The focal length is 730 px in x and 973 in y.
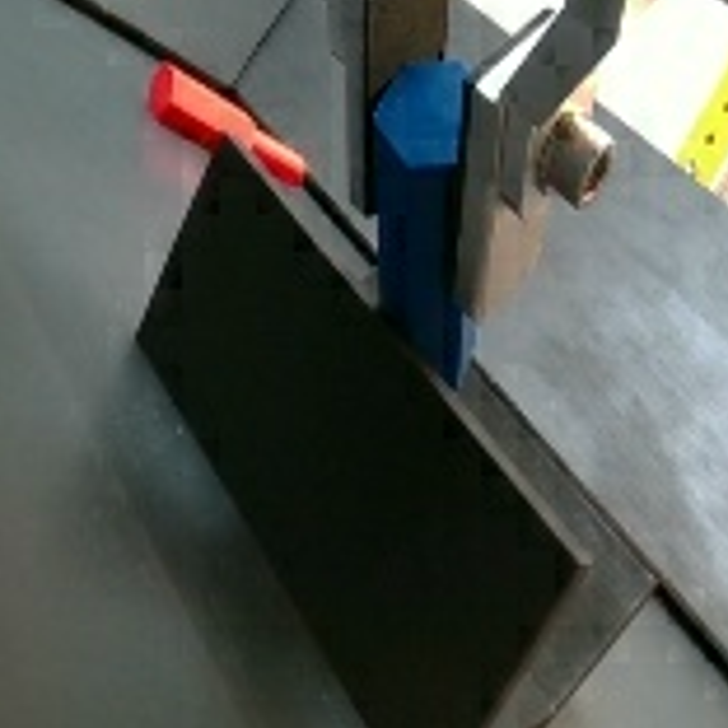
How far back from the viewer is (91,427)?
15.9 centimetres

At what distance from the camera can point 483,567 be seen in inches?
5.32

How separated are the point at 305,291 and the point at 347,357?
1.7 cm

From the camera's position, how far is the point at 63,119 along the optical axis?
284 millimetres

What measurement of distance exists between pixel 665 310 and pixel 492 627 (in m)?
0.32

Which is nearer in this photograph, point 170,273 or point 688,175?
point 170,273

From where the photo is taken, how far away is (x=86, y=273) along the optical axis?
8.15 inches

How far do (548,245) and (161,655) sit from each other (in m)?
0.36

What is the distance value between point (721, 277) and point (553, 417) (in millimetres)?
134

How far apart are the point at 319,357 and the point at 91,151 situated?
160 millimetres

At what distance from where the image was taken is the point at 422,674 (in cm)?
14.1

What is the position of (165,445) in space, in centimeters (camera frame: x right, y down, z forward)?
(-4.6, 1.4, 17.2)

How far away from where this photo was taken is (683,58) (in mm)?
563

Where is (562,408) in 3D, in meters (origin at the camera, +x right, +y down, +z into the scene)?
(0.105, 0.018, 0.382)

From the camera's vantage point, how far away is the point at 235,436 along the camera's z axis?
0.17 metres

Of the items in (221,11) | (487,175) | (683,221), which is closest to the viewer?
(487,175)

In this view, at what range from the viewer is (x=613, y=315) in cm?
41.2

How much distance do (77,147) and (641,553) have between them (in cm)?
27.9

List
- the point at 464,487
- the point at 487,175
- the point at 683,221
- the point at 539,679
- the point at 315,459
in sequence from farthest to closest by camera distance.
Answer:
the point at 683,221
the point at 539,679
the point at 315,459
the point at 464,487
the point at 487,175

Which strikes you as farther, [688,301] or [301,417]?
[688,301]

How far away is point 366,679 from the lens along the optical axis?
5.83 inches

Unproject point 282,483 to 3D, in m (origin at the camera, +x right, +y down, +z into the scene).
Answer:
(-0.018, 0.020, 0.165)

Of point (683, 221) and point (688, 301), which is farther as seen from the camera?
point (683, 221)
